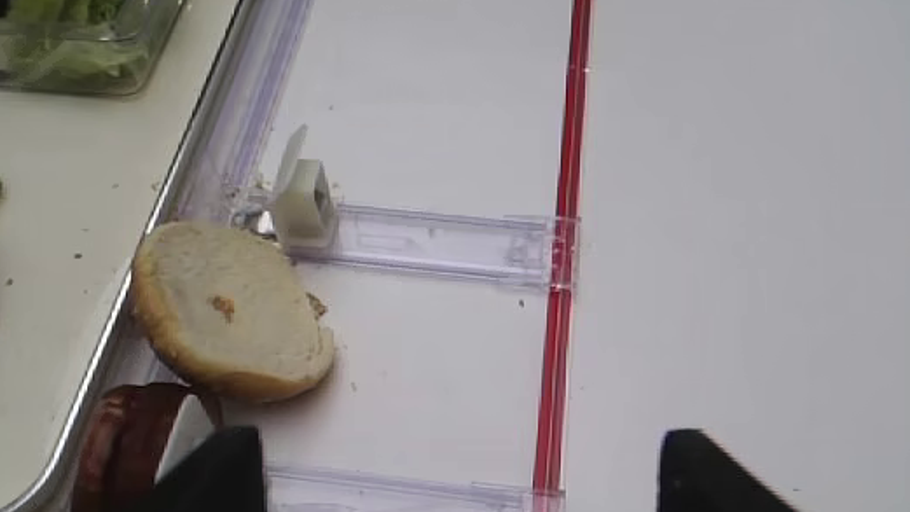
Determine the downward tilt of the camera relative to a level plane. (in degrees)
56
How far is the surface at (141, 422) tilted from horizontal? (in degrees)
9
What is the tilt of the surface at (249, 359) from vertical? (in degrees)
46
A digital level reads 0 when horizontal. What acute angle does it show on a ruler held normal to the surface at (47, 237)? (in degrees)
89
